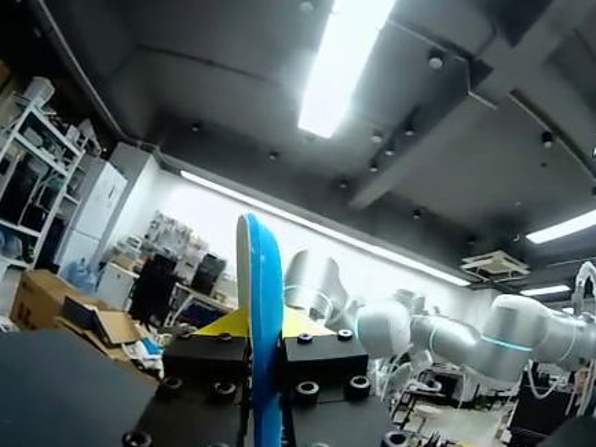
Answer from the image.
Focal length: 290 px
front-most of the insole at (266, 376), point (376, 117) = insole at (266, 376)
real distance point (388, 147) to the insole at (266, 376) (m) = 3.71
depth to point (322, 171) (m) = 4.77
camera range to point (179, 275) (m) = 4.50
